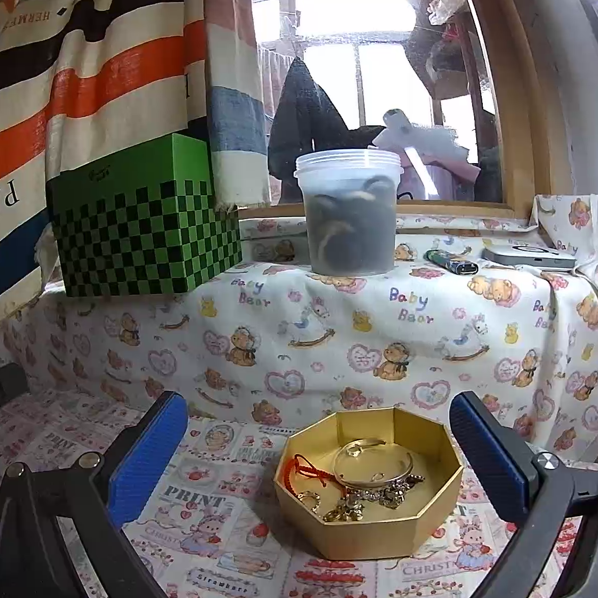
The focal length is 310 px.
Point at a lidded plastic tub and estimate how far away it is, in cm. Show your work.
Position in the image: (348, 214)
Opposite edges: (305, 212), (396, 212)
Apparent size = 396 - 305 = 91 px
True size ≈ 7.8 cm
Depth = focal length · true size / apparent size = 310 · 7.8 / 91 = 26.6 cm
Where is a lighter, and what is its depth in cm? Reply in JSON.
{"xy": [450, 262], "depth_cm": 25.9}
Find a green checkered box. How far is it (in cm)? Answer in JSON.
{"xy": [142, 234], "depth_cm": 22.8}
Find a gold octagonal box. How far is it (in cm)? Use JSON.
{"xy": [392, 527], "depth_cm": 13.1}
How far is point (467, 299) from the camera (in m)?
0.228
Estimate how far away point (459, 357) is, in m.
0.242
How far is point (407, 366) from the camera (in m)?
0.258
